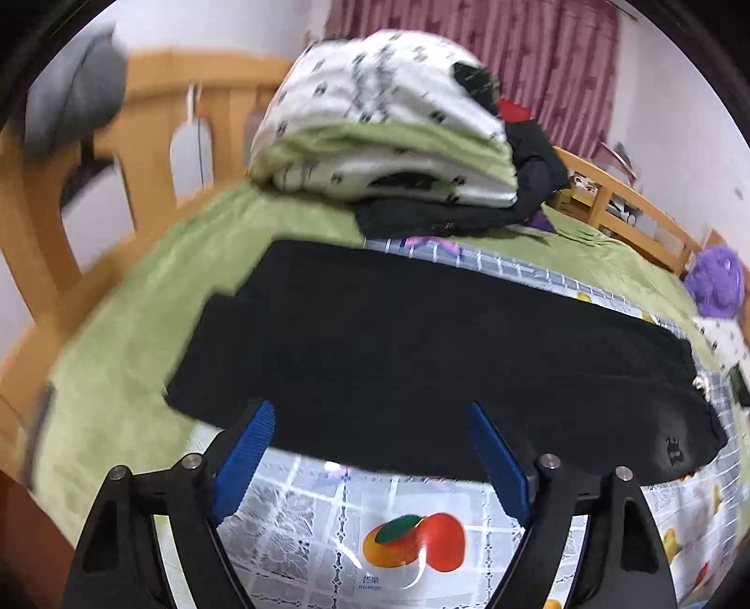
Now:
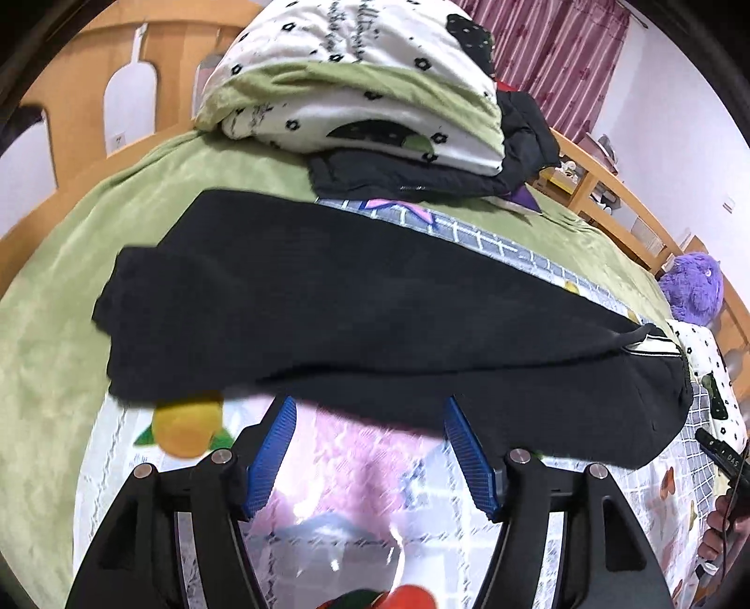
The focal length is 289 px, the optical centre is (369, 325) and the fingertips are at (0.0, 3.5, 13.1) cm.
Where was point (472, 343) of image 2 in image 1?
[497, 357]
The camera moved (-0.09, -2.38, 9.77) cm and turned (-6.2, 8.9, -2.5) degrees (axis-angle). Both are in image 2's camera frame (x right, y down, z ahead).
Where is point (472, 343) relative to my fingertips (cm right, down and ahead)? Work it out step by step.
In image 1: (497, 357)
Lens distortion: too large to triangulate
Estimated depth ≈ 25.7 cm
Right of the camera ≈ 9.6 cm
Down from the camera ≈ 1.6 cm
From the fingertips = (right, down, depth) - fingertips = (9.6, 1.6, 25.7) - (0.0, 3.5, 13.1) = (9.6, -1.9, 12.6) cm
Would closing now pinch that exact spot? no
